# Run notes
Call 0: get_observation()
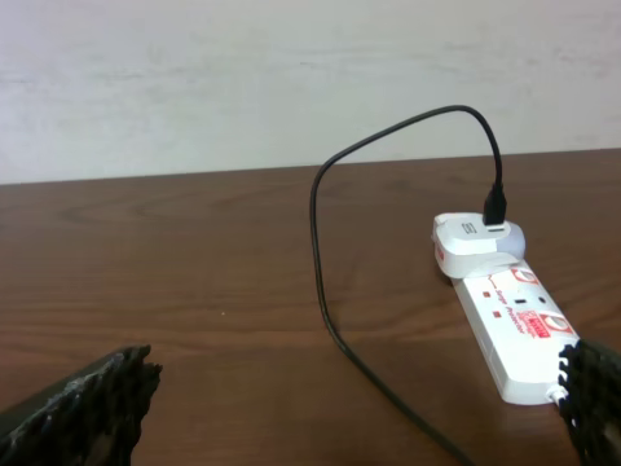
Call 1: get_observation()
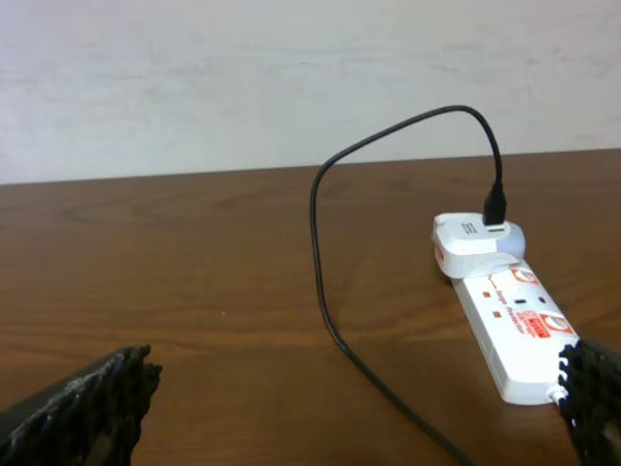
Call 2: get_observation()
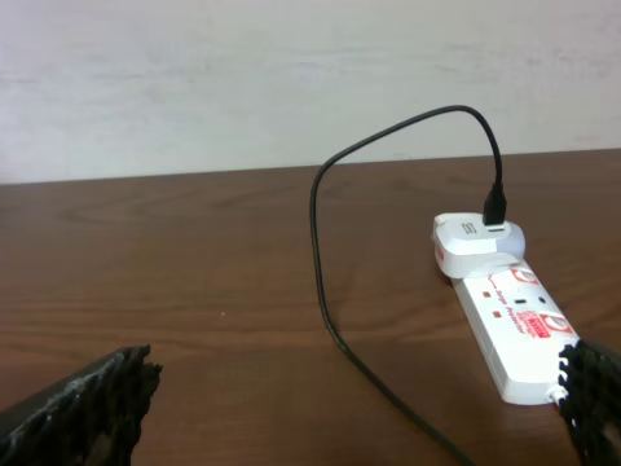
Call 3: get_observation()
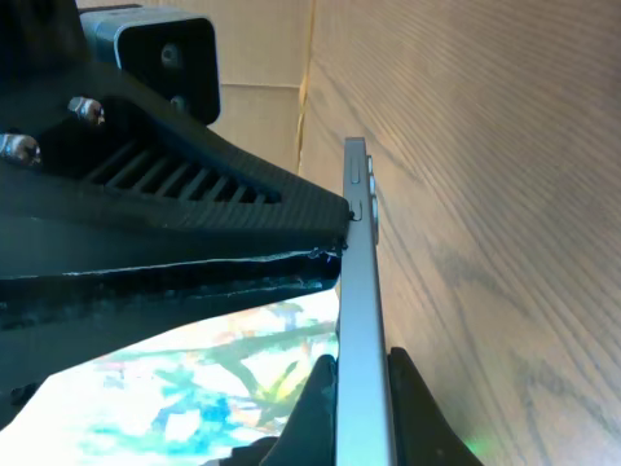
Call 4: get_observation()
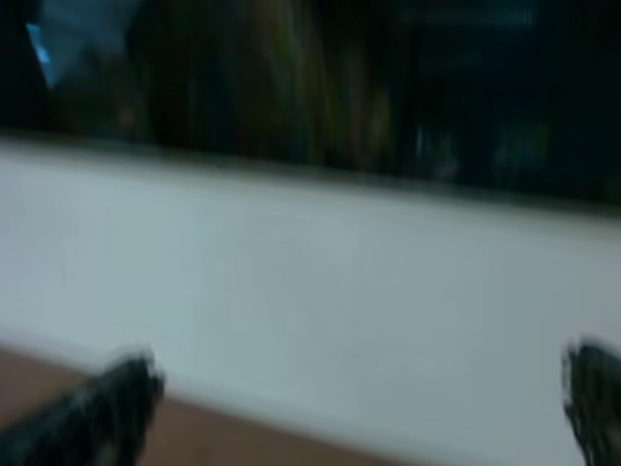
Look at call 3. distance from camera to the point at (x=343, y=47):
50.8 cm
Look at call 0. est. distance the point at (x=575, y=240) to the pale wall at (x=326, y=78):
35.5 cm
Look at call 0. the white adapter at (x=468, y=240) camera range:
32.1 cm
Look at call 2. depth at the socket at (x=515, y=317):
28.0 cm
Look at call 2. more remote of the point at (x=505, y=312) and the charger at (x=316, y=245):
The charger at (x=316, y=245)
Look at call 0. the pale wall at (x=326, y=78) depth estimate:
54.8 cm
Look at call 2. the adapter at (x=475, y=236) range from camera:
32.3 cm
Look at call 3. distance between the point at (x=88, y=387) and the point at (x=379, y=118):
102.8 cm
